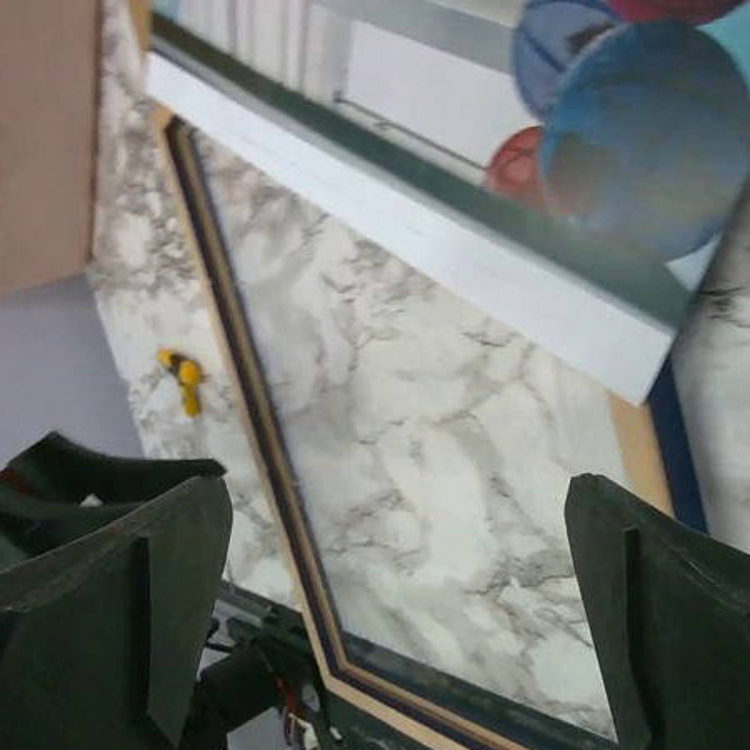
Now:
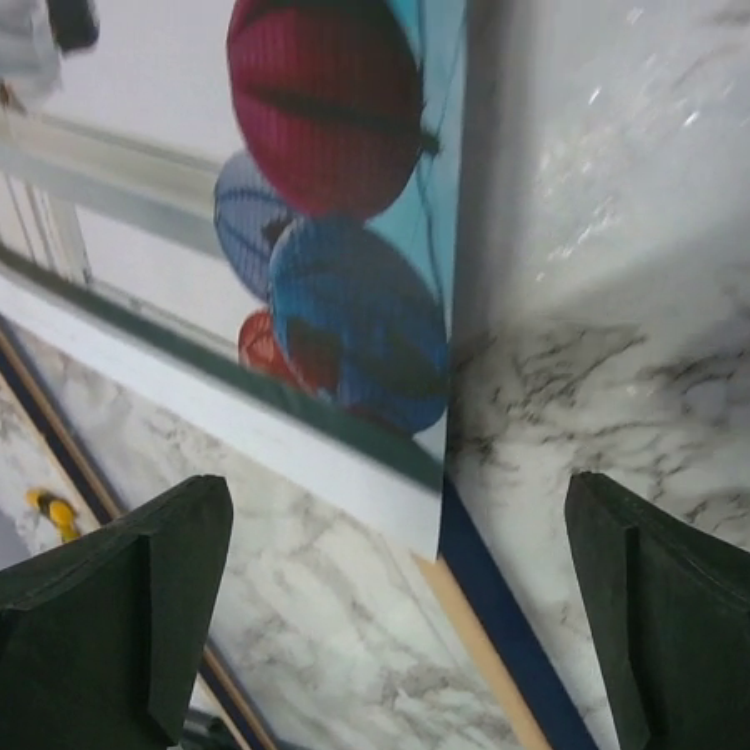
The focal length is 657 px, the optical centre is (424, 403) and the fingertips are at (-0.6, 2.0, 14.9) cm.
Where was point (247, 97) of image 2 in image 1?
out of view
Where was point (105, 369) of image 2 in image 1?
[318, 198]
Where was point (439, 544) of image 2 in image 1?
[651, 387]
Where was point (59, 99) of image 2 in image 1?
out of view
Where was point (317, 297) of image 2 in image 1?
[608, 111]
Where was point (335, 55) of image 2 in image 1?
out of view
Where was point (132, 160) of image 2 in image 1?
out of view
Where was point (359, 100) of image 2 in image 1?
out of view
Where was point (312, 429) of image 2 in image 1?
[542, 258]
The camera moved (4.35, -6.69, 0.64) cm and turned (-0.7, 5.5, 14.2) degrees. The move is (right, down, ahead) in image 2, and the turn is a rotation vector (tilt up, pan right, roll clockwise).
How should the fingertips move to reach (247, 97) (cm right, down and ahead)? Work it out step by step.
Same point in image 1: out of view, so can't triangulate
Depth ≈ 17.1 cm
Right of the camera ≈ -4.7 cm
Down from the camera ≈ -8.1 cm
From the fingertips = (right, down, depth) − fingertips = (-4.7, -8.1, 17.1) − (-0.6, 2.0, 14.9) = (-4.1, -10.1, 2.2) cm
Would the fingertips close on that exact spot? no
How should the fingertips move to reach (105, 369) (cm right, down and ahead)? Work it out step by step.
Same point in image 1: (318, 198)
Lens distortion: small
With the camera's turn undone = (318, 198) rotated by (0.7, -5.5, -14.2) degrees = (202, 225)
Shift in y = 225 − 369 = -144 px
Pixels from centre = 225 − 403 = -178 px
Depth = (focal length × move down − pixels from centre × move ahead) ÷ shift = (657 × (-6.69) − (-178) × 0.64) ÷ (-144) = (-4395.33 − (-113.92)) ÷ (-144) = -4281.41 ÷ (-144) = 29.7 cm
Right of the camera = (x − centre x) × depth ÷ focal length = (105 − 424) × 29.7 ÷ 657 = -14.4 cm
Down from the camera = (y − centre y) × depth ÷ focal length = (369 − 403) × 29.7 ÷ 657 = -1.5 cm
From the fingertips = (right, down, depth) − fingertips = (-14.4, -1.5, 29.7) − (-0.6, 2.0, 14.9) = (-13.8, -3.5, 14.8) cm
Would the fingertips close on that exact spot? no
